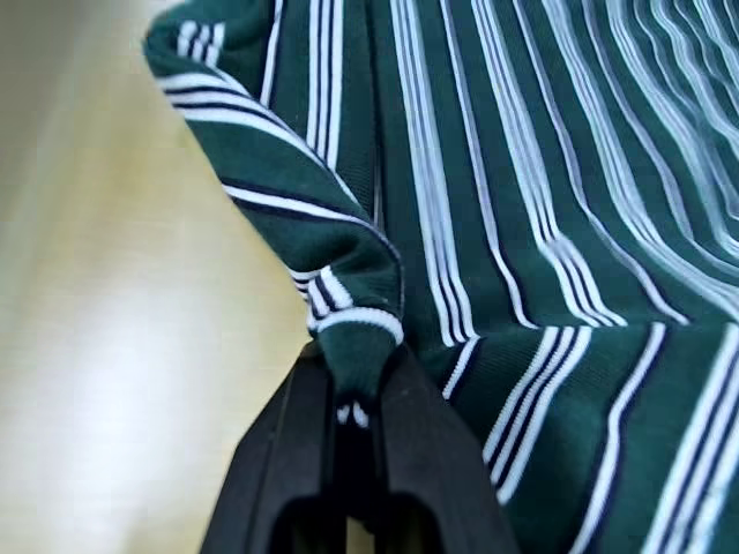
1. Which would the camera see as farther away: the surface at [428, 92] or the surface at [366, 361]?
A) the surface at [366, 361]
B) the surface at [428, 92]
B)
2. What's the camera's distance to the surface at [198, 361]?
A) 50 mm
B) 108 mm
B)
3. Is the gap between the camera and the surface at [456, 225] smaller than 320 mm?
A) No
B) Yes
B)
